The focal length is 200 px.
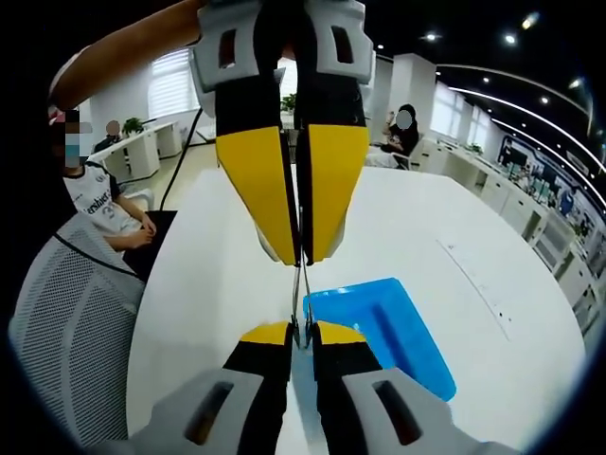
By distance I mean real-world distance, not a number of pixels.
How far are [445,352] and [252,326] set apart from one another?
260 mm

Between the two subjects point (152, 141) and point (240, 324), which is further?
point (152, 141)

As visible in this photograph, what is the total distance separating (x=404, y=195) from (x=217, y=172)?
594 mm

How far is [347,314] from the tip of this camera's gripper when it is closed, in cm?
12.8

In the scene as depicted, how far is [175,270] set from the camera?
26.5 centimetres

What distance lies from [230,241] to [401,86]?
440.4cm

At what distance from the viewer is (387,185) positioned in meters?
0.60

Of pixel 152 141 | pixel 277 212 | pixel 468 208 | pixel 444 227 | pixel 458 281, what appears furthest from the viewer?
pixel 152 141

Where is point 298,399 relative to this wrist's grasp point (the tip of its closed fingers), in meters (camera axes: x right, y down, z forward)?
(-0.010, 0.108, 0.024)

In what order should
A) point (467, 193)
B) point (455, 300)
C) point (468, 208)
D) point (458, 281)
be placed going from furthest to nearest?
point (467, 193) → point (468, 208) → point (458, 281) → point (455, 300)

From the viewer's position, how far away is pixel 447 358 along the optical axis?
0.17 metres

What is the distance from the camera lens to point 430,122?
337.4 cm

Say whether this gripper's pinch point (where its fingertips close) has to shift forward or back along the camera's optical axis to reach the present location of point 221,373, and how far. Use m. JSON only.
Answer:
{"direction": "back", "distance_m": 0.073}

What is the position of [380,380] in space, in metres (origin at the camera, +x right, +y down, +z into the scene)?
(0.025, 0.050, 0.050)

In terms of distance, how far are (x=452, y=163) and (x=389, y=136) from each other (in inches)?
47.38

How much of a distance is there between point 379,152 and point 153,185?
3.01 m

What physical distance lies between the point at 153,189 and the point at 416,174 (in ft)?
9.46

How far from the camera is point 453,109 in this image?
132.22 inches

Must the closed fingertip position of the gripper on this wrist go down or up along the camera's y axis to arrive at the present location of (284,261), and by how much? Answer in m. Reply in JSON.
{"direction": "up", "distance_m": 0.052}

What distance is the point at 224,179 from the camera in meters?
0.54

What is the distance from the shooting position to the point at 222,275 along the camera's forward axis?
0.894 feet

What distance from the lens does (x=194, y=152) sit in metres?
3.46

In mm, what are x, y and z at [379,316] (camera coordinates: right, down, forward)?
(97, 111, 234)

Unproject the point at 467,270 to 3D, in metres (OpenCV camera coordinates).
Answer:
(0.336, 0.081, 0.309)

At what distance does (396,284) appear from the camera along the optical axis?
219 millimetres

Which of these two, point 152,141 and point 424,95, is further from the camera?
point 424,95

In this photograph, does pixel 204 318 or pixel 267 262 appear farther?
pixel 267 262
